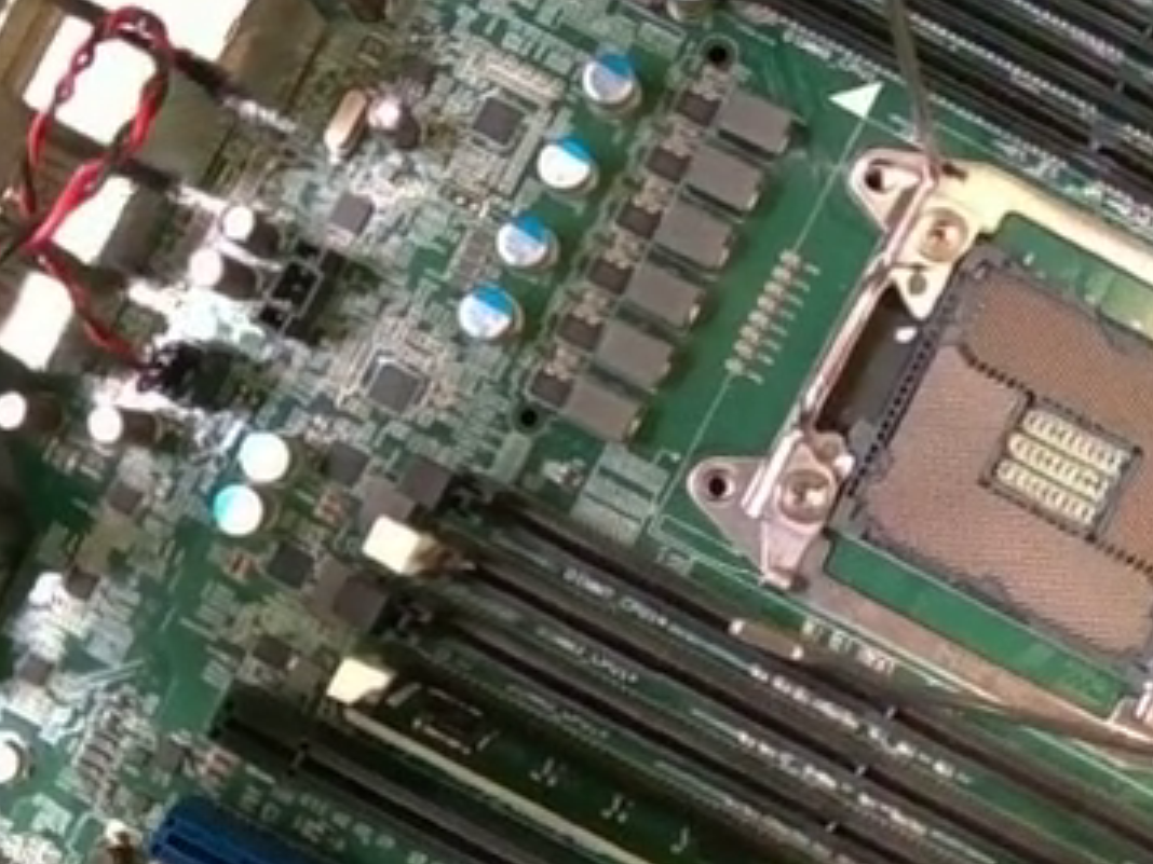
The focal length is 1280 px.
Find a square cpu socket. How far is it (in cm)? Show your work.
Location: (1060, 467)
Endpoints: (989, 604), (1125, 332)
Apparent size = sqrt((1125 - 989)^2 + (604 - 332)^2) = 304 px
True size: about 4.9 cm
Distance = focal length * true size / apparent size = 1280 * 4.9 / 304 = 20.6 cm
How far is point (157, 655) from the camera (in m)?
0.21
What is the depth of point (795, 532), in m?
0.20
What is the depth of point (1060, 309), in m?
0.20
